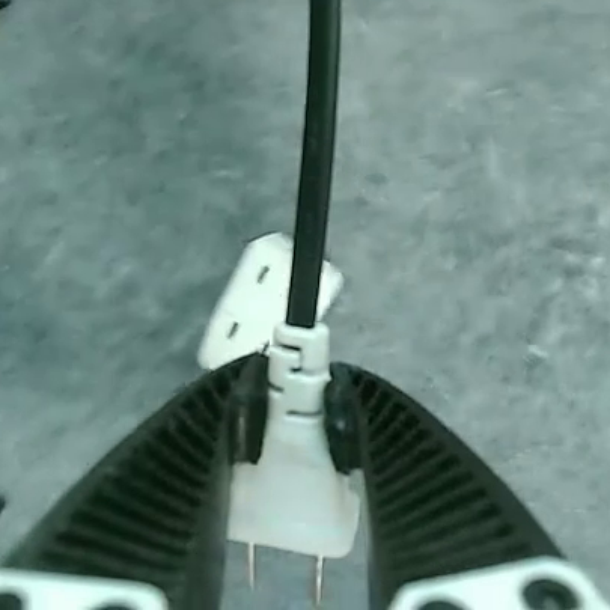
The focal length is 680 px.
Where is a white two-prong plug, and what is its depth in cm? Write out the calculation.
Position in the image: (291, 500)
Edge pixels: (292, 552), (304, 329)
Size in pixels = √((304 − 292)² + (552 − 329)²) = 223 px
Real size ≈ 4.3 cm
Depth = focal length × real size / size in pixels = 680 × 4.3 / 223 = 13.1 cm
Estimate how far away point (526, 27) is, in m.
0.218
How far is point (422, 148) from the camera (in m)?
0.224
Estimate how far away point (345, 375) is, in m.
0.127
